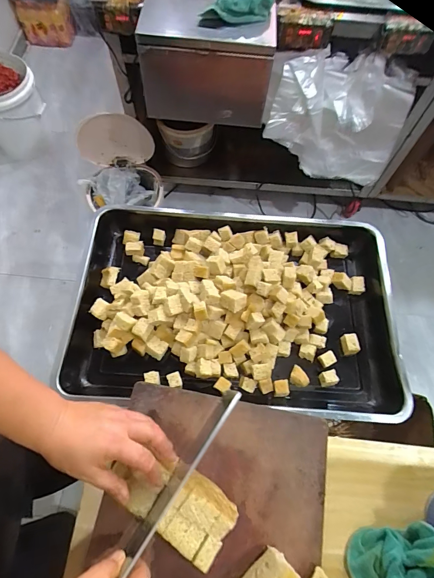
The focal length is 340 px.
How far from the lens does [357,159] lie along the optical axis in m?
1.081

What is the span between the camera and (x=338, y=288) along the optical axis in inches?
27.54

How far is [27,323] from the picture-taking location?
1.305 m

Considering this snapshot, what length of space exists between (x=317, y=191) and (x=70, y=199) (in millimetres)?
1123

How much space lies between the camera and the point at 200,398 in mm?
511

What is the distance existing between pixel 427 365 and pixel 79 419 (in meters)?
1.348

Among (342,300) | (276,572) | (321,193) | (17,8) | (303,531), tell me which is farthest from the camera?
(17,8)

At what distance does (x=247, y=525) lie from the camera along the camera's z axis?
45.1 cm

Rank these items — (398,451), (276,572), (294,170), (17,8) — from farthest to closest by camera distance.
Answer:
(17,8) > (294,170) > (398,451) > (276,572)

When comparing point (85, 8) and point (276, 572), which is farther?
point (85, 8)

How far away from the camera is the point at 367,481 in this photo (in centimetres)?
50.4

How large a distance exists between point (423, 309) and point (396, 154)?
62.2 centimetres

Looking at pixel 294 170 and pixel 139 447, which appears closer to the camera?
pixel 139 447

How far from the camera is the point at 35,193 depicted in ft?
5.072

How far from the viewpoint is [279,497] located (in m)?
0.463

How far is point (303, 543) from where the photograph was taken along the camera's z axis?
1.453 feet

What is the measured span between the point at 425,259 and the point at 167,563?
58.39 inches

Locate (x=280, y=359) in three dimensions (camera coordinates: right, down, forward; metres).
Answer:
(0.125, 0.140, 0.664)

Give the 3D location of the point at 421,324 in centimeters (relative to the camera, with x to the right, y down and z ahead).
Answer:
(82.7, 14.2, 136.1)

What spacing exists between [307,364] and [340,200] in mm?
1064

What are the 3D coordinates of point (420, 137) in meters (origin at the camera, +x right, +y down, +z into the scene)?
(0.704, -0.523, 1.164)

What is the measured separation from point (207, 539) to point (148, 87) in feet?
3.440

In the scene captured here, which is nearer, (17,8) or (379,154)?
(379,154)
